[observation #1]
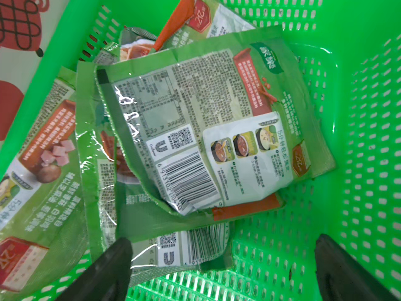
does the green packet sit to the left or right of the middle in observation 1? left
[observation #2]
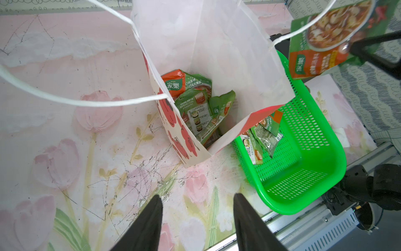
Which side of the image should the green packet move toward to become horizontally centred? left
